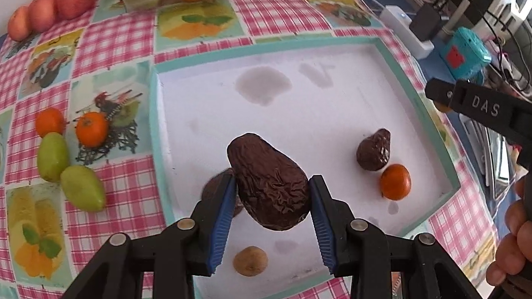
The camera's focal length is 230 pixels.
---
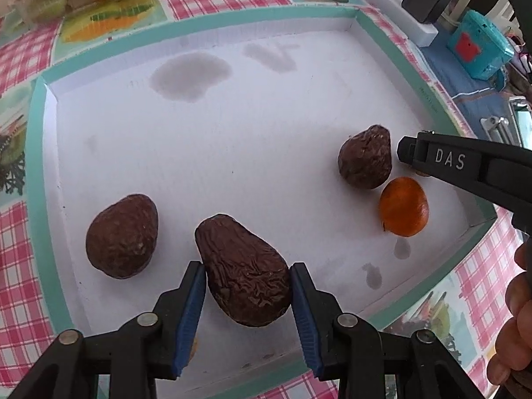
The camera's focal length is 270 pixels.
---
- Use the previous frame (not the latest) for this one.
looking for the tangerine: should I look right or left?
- left
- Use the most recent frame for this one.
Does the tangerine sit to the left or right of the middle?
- right
